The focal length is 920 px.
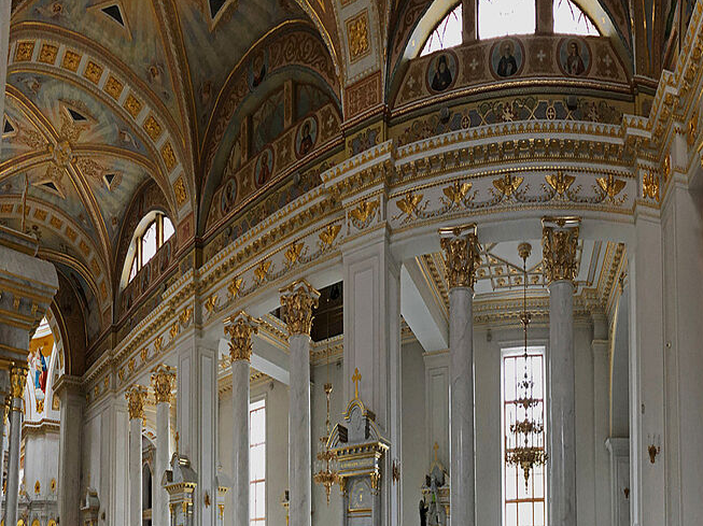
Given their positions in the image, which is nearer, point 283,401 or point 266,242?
point 266,242

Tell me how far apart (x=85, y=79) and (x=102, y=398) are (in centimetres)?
1037

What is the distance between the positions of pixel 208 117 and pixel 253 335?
175 inches

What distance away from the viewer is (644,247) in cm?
1209

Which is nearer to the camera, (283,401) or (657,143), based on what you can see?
(657,143)

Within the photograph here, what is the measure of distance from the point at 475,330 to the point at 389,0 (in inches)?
370

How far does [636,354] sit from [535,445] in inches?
345

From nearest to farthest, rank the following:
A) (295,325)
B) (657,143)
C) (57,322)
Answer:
(657,143) < (295,325) < (57,322)

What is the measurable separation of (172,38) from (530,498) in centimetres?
1220

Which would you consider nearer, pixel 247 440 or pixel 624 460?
pixel 247 440

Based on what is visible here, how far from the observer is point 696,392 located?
10683 mm

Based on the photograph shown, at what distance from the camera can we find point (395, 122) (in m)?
13.7

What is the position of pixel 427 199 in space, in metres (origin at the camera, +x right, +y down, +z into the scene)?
(1.08, -0.89, 13.02)

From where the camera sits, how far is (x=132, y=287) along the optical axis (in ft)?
77.0

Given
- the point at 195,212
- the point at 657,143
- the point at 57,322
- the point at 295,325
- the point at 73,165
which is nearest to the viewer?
the point at 657,143

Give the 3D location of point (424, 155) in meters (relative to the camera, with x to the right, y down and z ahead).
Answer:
(1.03, -1.51, 13.03)

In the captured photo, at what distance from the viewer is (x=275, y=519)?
24.5m

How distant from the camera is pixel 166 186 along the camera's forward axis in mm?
19414

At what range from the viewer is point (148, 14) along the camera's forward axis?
1697 centimetres

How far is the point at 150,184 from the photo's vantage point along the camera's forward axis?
75.0 feet

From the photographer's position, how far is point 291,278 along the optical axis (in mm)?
15120

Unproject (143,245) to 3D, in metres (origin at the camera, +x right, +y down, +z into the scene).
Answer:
(-5.25, -0.42, 23.66)

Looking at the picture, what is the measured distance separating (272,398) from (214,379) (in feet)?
24.6
